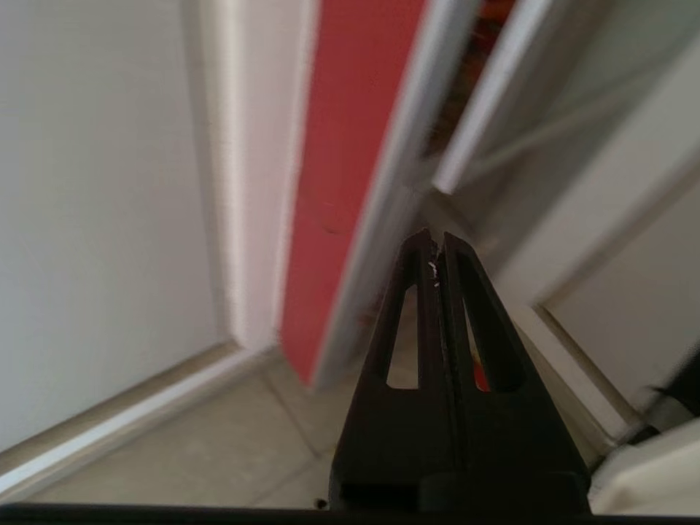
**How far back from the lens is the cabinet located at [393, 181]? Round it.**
0.57 m.

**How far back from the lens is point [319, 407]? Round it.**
1.36 m.

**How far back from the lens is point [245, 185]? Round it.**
0.75 m.

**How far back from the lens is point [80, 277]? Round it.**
0.74 m.

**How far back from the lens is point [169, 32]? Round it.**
0.54 m.

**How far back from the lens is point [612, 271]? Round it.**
1.19 m.

